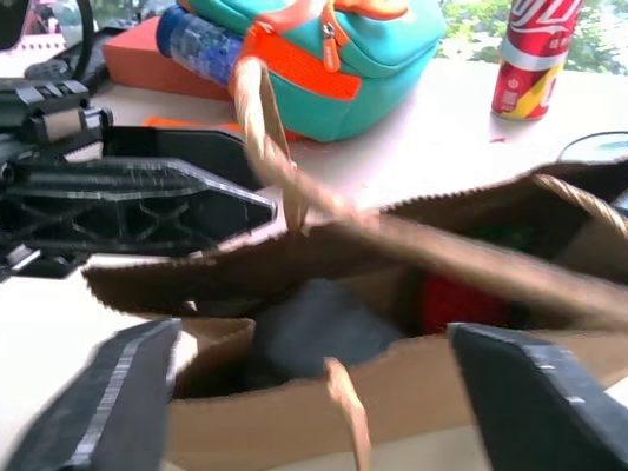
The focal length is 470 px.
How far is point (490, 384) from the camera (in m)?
0.09
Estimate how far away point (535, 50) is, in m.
0.41
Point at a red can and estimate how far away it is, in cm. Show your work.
Location: (540, 24)
Edge pixels: (501, 48), (564, 64)
Apparent size = √((564 - 501)² + (64 - 48)²) = 65 px
True size ≈ 5.6 cm
Distance = focal length × true size / apparent size = 470 × 5.6 / 65 = 40.5 cm
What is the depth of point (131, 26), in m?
0.66
